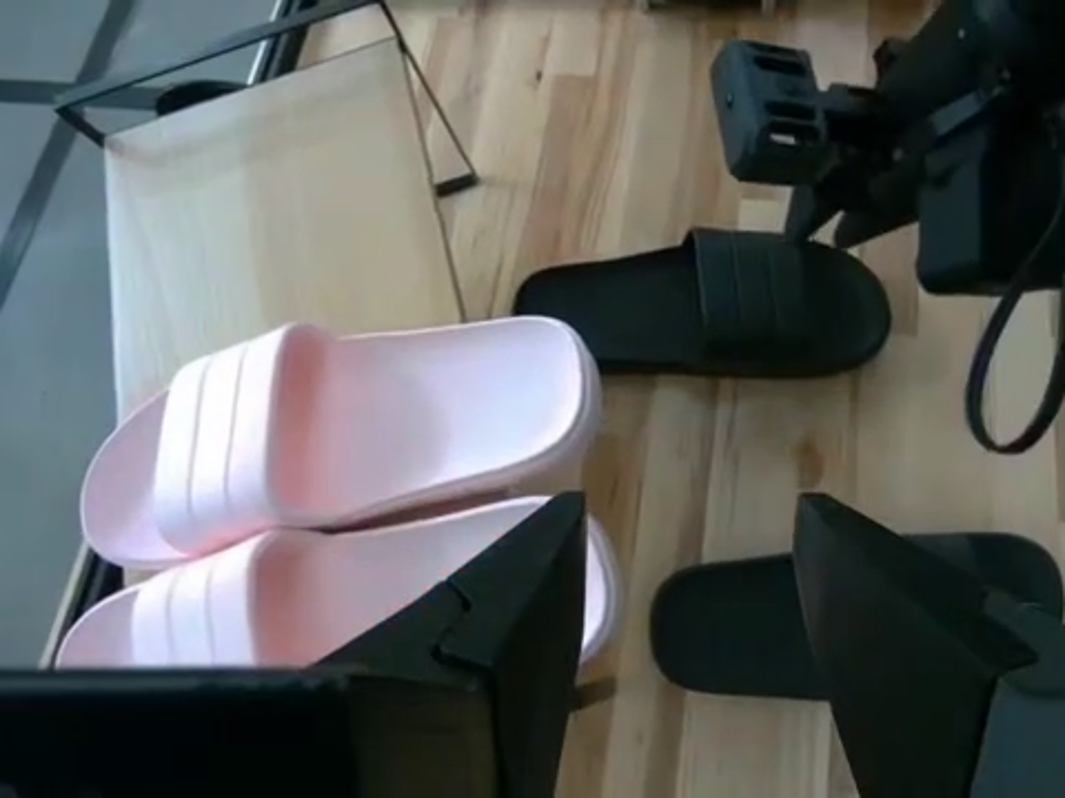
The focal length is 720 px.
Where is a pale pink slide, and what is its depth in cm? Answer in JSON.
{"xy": [316, 431], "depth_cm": 34.2}
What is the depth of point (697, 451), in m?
0.501
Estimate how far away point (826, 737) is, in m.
0.439
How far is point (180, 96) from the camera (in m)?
0.470
